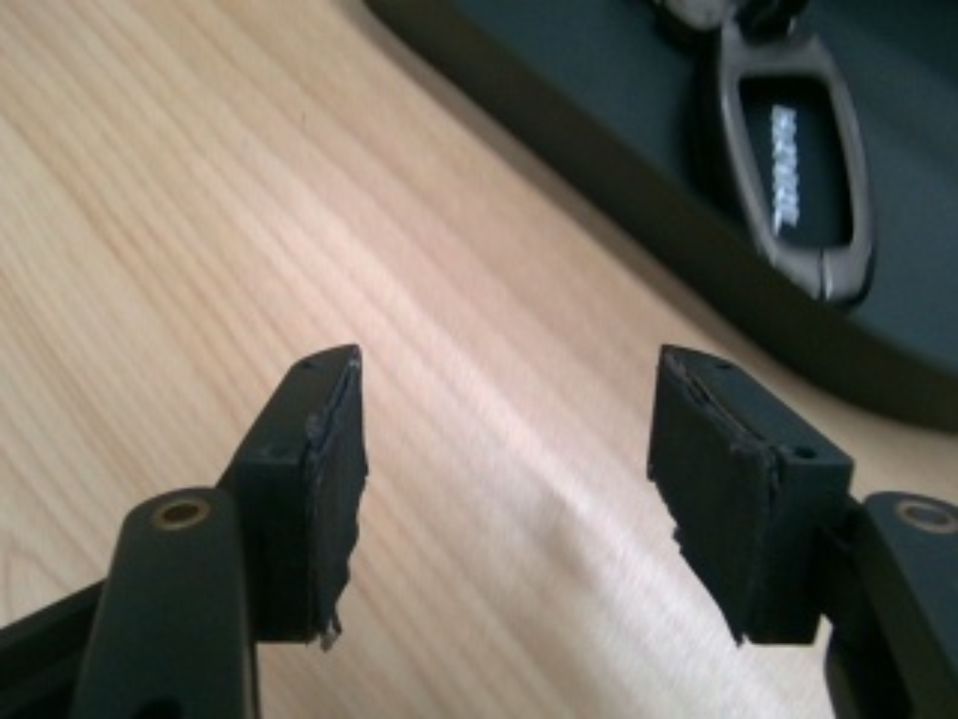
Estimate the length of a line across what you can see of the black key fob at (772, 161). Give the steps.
True span ≈ 4.1 cm
Edge pixels: (700, 171), (860, 149)
Span in the image = √((860 − 700)² + (171 − 149)²) = 162 px
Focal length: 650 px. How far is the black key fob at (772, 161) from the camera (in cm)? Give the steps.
Depth = focal length × true span ÷ span in the image = 650 × 4.1 ÷ 162 = 16.5 cm
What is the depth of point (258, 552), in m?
0.071
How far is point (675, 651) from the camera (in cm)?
13.8
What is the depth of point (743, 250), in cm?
14.6
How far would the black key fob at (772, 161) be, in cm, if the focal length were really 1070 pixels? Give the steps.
Depth = focal length × true span ÷ span in the image = 1070 × 4.1 ÷ 162 = 27.1 cm
